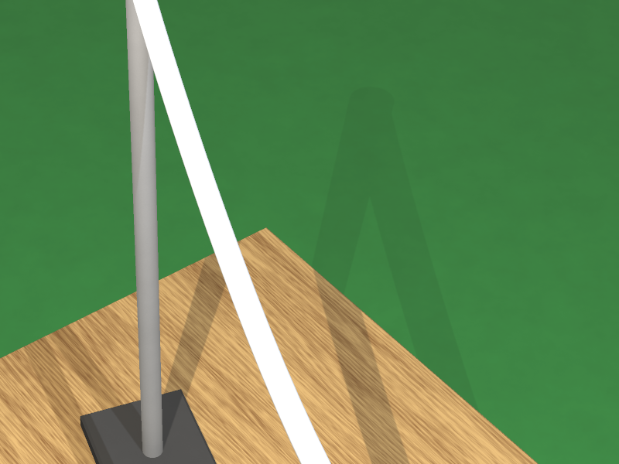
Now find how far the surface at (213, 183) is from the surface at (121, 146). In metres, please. 1.9
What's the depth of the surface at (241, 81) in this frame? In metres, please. 2.9
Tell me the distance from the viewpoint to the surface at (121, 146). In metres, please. 2.7
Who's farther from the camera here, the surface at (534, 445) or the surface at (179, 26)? surface at (179, 26)
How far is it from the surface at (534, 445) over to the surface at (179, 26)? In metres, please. 1.2
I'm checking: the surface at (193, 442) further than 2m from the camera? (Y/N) N
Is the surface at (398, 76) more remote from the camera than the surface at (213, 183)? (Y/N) Y
